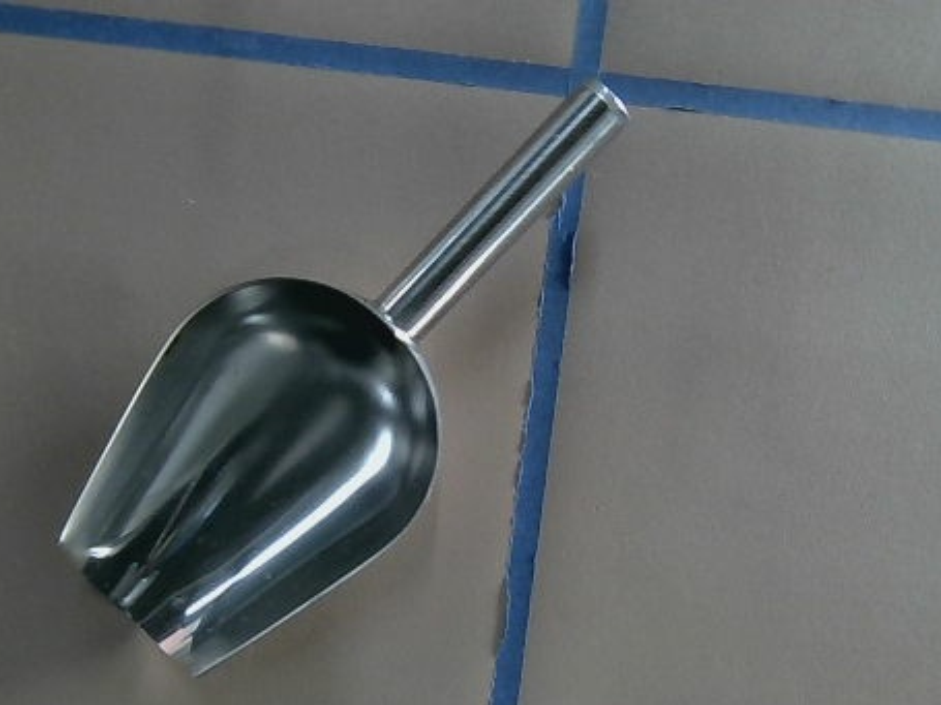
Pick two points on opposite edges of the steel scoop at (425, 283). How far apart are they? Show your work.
Physical span: about 23.4 cm
Endpoints: (122, 608), (607, 91)
Span in pixels = sqrt((607 - 122)^2 + (608 - 91)^2) = 709 px
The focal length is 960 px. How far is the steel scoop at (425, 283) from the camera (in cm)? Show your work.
Distance = focal length * physical span / span in pixels = 960 * 23.4 / 709 = 31.7 cm
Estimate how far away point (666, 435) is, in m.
0.346
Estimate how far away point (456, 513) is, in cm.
34.9
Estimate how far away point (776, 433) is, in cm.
34.5
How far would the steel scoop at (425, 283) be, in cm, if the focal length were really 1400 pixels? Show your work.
Distance = focal length * physical span / span in pixels = 1400 * 23.4 / 709 = 46.2 cm
